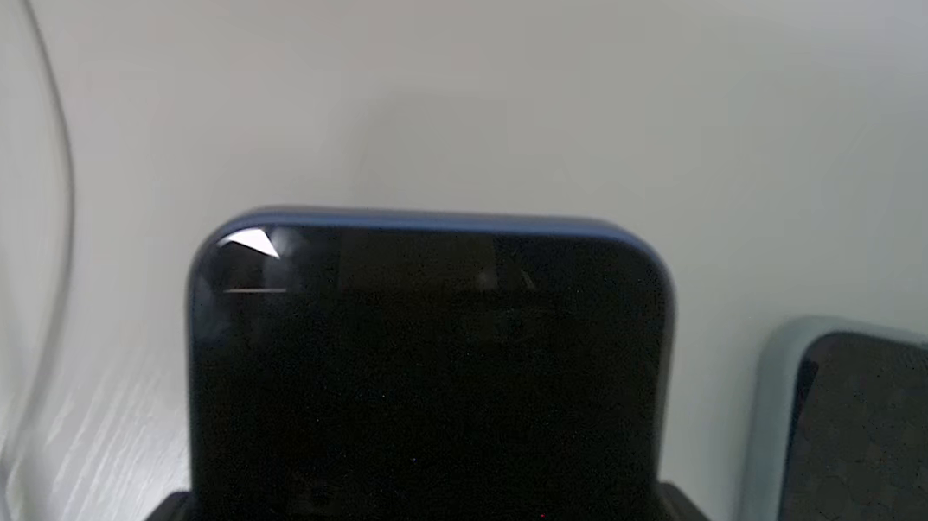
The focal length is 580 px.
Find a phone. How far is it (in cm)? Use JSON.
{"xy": [426, 365], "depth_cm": 8.3}
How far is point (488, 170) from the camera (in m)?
0.147
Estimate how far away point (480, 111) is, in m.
0.148
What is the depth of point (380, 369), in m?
0.083
